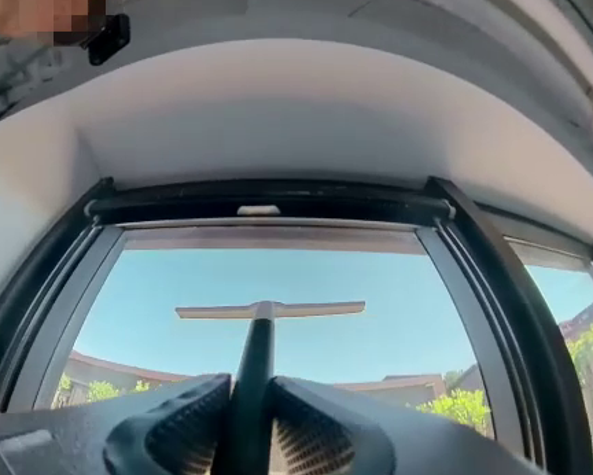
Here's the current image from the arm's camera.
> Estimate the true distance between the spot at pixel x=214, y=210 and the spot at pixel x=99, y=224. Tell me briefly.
My estimate is 27.5 centimetres.
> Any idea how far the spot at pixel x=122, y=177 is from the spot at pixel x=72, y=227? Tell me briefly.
I get 20.2 centimetres.
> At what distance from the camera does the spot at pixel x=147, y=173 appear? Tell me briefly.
That's 44.7 centimetres.
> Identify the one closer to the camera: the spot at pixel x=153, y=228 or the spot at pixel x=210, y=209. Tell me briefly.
Looks like the spot at pixel x=210, y=209.
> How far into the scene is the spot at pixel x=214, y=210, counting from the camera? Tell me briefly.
Somewhere near 37.3 centimetres.
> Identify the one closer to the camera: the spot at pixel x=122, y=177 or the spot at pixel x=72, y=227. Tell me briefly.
That's the spot at pixel x=72, y=227.
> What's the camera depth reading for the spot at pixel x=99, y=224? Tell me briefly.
33.5 centimetres or so.
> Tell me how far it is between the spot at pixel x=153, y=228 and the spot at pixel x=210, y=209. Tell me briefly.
21.5 centimetres
